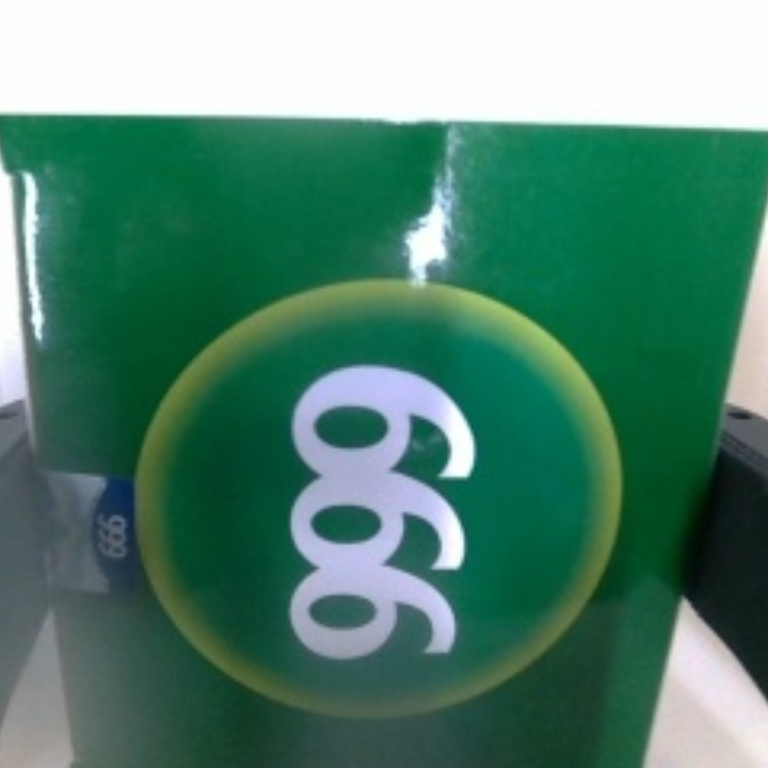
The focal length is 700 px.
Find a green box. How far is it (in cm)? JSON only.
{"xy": [376, 321], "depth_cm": 6.9}
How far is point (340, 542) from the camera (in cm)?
7.6
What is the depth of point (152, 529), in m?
0.077
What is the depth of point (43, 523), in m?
0.081
